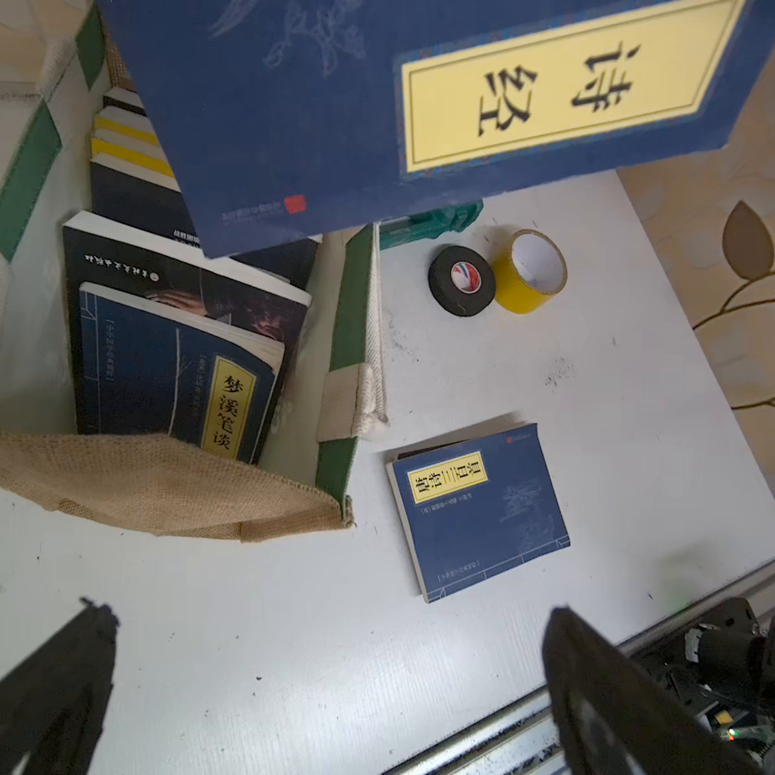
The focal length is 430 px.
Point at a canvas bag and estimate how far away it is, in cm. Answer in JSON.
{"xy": [115, 476], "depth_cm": 19.9}
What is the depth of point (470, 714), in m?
0.405
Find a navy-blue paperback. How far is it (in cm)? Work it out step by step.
Location: (314, 121)
Edge pixels: (155, 128), (733, 128)
Size in the image = 733 - 155 = 578 px
True size ~ 18.7 cm
Distance from the camera = focal length * true size / size in the image = 430 * 18.7 / 578 = 13.9 cm
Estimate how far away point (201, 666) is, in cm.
36.1
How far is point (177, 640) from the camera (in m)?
0.361
